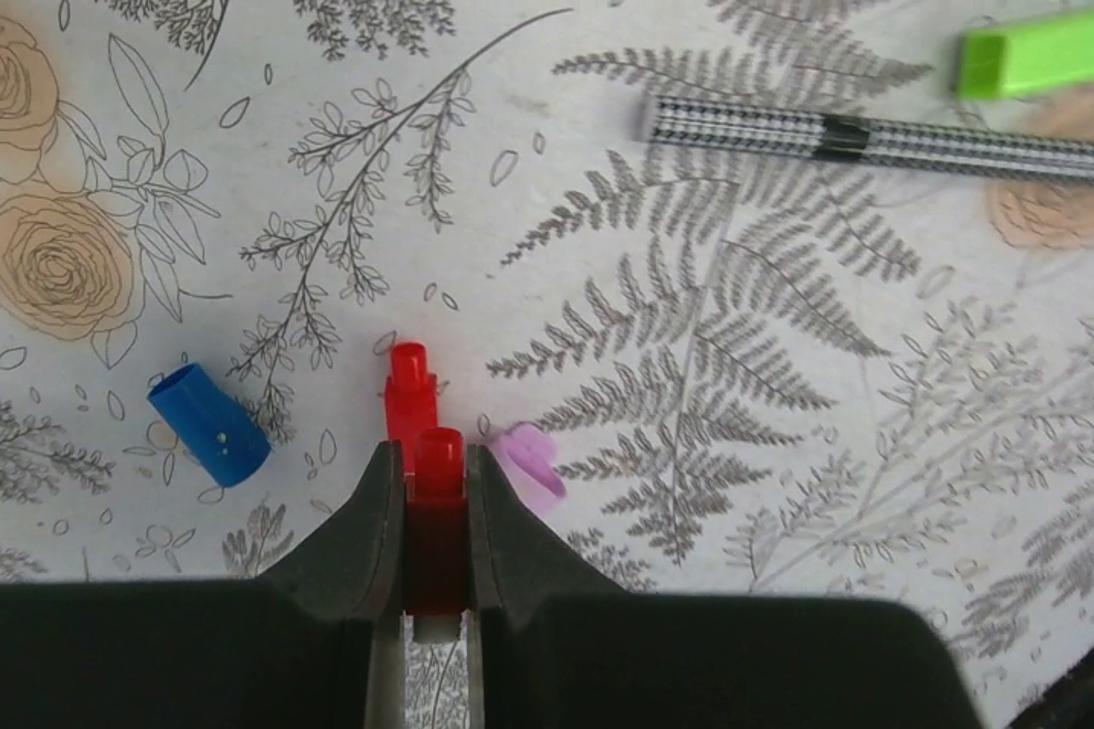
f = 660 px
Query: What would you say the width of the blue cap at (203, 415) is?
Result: 0.016 m
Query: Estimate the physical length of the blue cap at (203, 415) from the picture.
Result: 0.032 m
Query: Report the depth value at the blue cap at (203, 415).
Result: 0.163 m
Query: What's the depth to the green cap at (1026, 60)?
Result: 0.125 m
